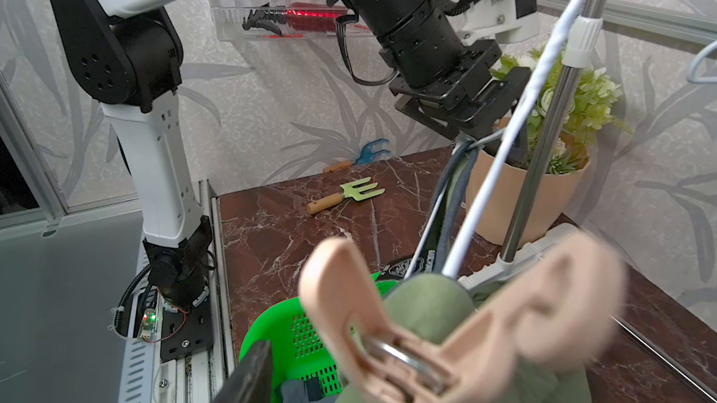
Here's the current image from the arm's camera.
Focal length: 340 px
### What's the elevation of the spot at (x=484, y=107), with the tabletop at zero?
around 379 mm

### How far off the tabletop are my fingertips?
around 395 mm

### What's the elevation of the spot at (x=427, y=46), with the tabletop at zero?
around 412 mm

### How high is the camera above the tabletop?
around 489 mm

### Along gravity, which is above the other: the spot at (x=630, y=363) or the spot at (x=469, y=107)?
the spot at (x=469, y=107)

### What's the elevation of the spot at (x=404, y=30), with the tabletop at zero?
around 423 mm

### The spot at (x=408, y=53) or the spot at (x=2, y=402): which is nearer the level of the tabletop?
the spot at (x=2, y=402)

